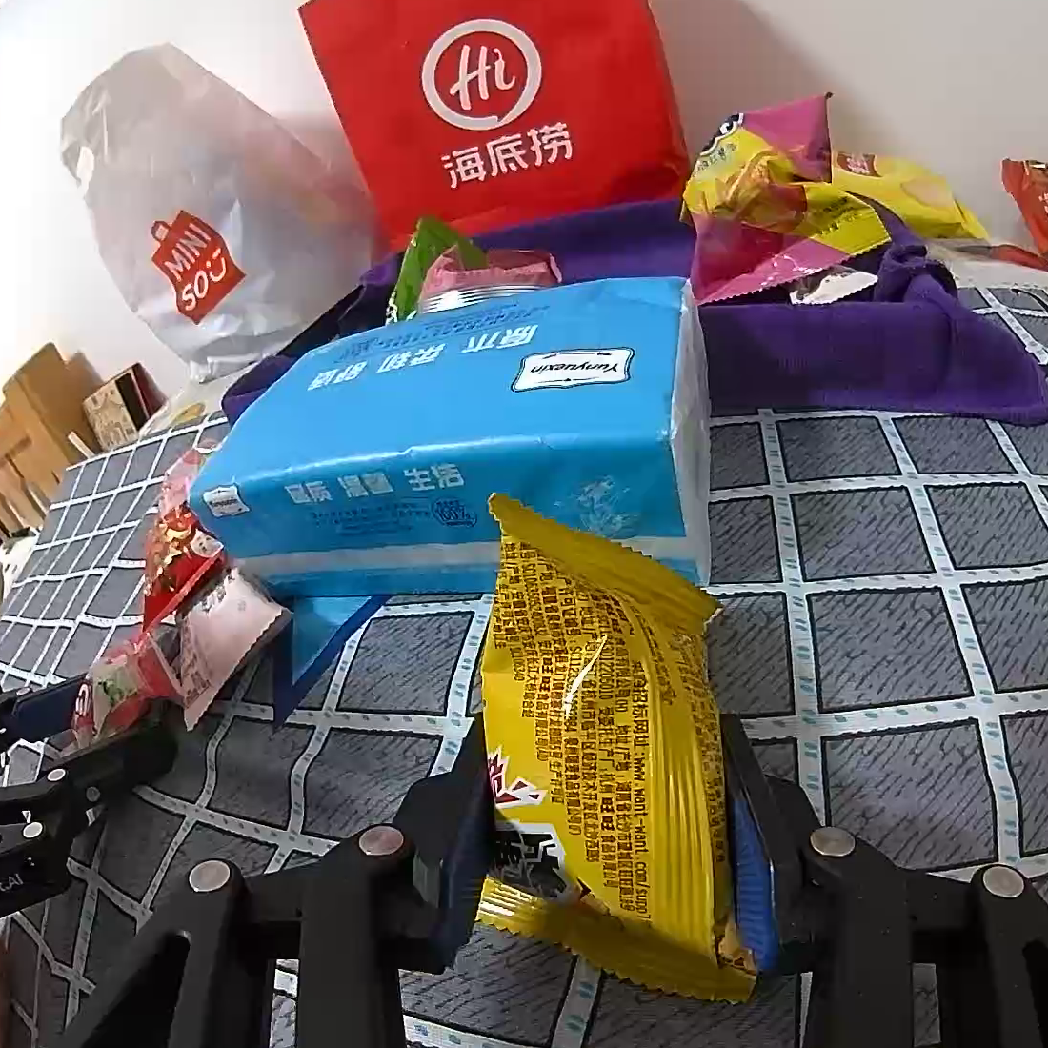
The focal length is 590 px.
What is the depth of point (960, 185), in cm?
33.8
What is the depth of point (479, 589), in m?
0.16
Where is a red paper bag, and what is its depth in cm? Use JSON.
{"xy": [497, 80], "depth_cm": 26.6}
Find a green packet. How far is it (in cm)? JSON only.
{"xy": [433, 235], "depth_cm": 25.7}
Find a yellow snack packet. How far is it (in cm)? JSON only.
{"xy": [603, 742], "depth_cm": 8.5}
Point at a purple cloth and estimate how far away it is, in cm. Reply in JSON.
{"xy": [899, 347], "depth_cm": 16.6}
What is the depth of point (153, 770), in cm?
14.1
